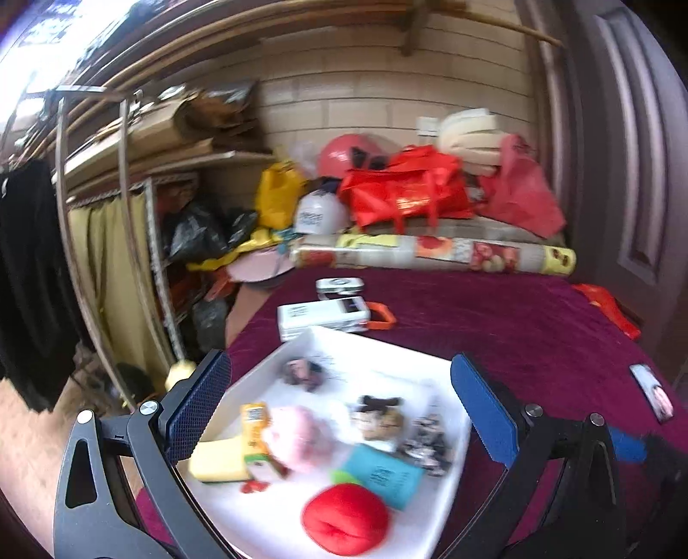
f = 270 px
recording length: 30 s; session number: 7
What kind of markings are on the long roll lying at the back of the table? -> Colourful printed pictures, some red
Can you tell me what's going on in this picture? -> A two-jawed gripper with blue pads is held over a white tray of small toys and other items on a dark purple-red cloth, with bags and cluttered shelves behind.
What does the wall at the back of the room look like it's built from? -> Painted bricks or blocks
In this picture, how far from the camera is the spot at pixel column 250, row 487? I need it in inches. Number only. -> 7.3
Which is at less depth: the spot at pixel column 461, row 137 or the white rectangular tray at column 275, row 357? -> white rectangular tray at column 275, row 357
What depth does the camera see the spot at pixel column 302, row 381 at? I need it in inches. Number only. -> 12.3
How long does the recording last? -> The recording lasts 30 seconds.
